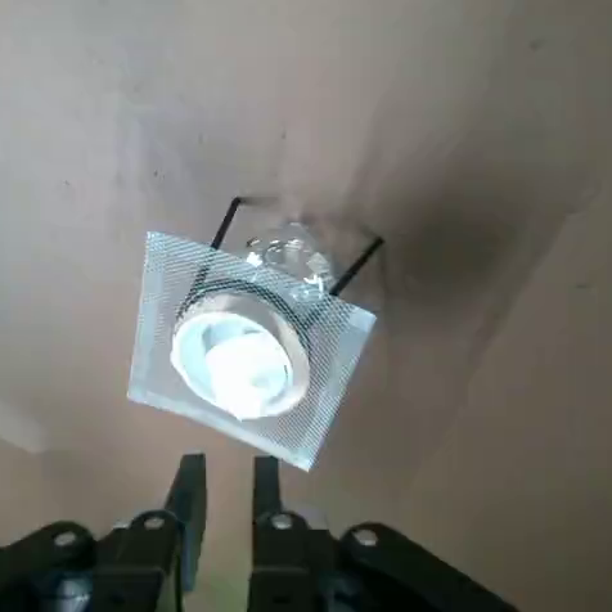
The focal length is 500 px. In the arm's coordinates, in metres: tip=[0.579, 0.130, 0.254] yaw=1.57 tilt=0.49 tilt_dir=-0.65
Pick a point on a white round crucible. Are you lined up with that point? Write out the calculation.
White round crucible: at (239, 358)
Where the gripper would land: (315, 303)
Gap right in the image ~ -0.041 m
Gap up in the image ~ -0.039 m
Image right, in the arm's axes = (cos(yaw), sin(yaw)) = (cos(1.57), sin(1.57)) = (0.001, 1.000)
Image up, in the arm's axes = (-sin(yaw), cos(yaw)) = (-1.000, 0.001)
Move = gap right * image right + gap up * image up = -0.041 * (0.001, 1.000) + (-0.039) * (-1.000, 0.001) = (0.039, -0.041) m
New position = tip + move = (0.579, 0.130) + (0.039, -0.041) = (0.618, 0.089) m
Distance to move = sqrt(0.039**2 + (-0.041)**2) = 0.057 m
Lined up (within 0.02 m)? 0.057 >= 0.02, so no
